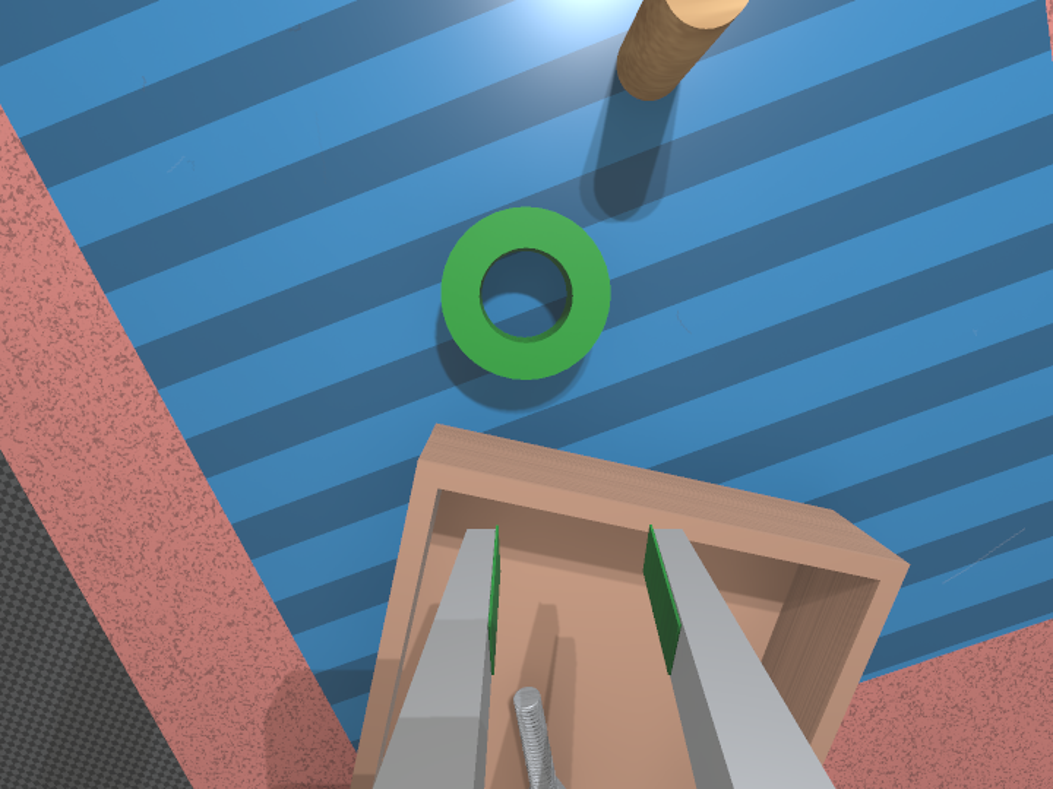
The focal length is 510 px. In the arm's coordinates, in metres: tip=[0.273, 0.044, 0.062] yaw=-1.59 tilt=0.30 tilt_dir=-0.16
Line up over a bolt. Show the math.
Bolt: pixel (536, 740)
Where the gripper would land: (546, 441)
Offset right in the picture ≈ -0.006 m
Offset up in the picture ≈ -0.126 m
Picture right, in the arm's axes = (cos(yaw), sin(yaw)) = (cos(-1.59), sin(-1.59)) = (-0.019, -1.000)
Picture up, in the arm's axes = (-sin(yaw), cos(yaw)) = (1.000, -0.019)
Move = offset right × picture right + offset up × picture up = -0.006 × (-0.019, -1.000) + (-0.126) × (1.000, -0.019) = (-0.126, 0.008) m
Target = tip + move = (0.273, 0.044) + (-0.126, 0.008) = (0.147, 0.052) m
Length of the move = √((-0.126)² + 0.008²) = 0.126 m
Already lined up (within 0.02 m)? 0.126 ≥ 0.02, so no
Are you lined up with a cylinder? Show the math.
Cylinder: pixel (670, 43)
Where the gripper would land: (546, 441)
Offset right in the picture ≈ 0.030 m
Offset up in the picture ≈ 0.127 m
Picture right, in the arm's axes = (cos(yaw), sin(yaw)) = (cos(-1.59), sin(-1.59)) = (-0.019, -1.000)
Picture up, in the arm's axes = (-sin(yaw), cos(yaw)) = (1.000, -0.019)
Move = offset right × picture right + offset up × picture up = 0.030 × (-0.019, -1.000) + 0.127 × (1.000, -0.019) = (0.126, -0.032) m
Target = tip + move = (0.273, 0.044) + (0.126, -0.032) = (0.399, 0.012) m
Length of the move = √(0.126² + (-0.032)²) = 0.130 m
Lined up (within 0.02 m)? 0.130 ≥ 0.02, so no
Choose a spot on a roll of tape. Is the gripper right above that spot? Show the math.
Roll of tape: pixel (581, 295)
Where the gripper would land: (546, 441)
Offset right in the picture ≈ 0.010 m
Offset up in the picture ≈ 0.058 m
Picture right, in the arm's axes = (cos(yaw), sin(yaw)) = (cos(-1.59), sin(-1.59)) = (-0.019, -1.000)
Picture up, in the arm's axes = (-sin(yaw), cos(yaw)) = (1.000, -0.019)
Move = offset right × picture right + offset up × picture up = 0.010 × (-0.019, -1.000) + 0.058 × (1.000, -0.019) = (0.058, -0.011) m
Target = tip + move = (0.273, 0.044) + (0.058, -0.011) = (0.331, 0.033) m
Length of the move = √(0.058² + (-0.011)²) = 0.059 m
Lined up (within 0.02 m)? 0.059 ≥ 0.02, so no
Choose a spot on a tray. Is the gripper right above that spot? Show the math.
Tray: pixel (603, 610)
Where the gripper would land: (546, 441)
Offset right in the picture ≈ 0.024 m
Offset up in the picture ≈ -0.075 m
Picture right, in the arm's axes = (cos(yaw), sin(yaw)) = (cos(-1.59), sin(-1.59)) = (-0.019, -1.000)
Picture up, in the arm's axes = (-sin(yaw), cos(yaw)) = (1.000, -0.019)
Move = offset right × picture right + offset up × picture up = 0.024 × (-0.019, -1.000) + (-0.075) × (1.000, -0.019) = (-0.075, -0.023) m
Target = tip + move = (0.273, 0.044) + (-0.075, -0.023) = (0.198, 0.021) m
Length of the move = √((-0.075)² + (-0.023)²) = 0.078 m
Lined up (within 0.02 m)? 0.078 ≥ 0.02, so no
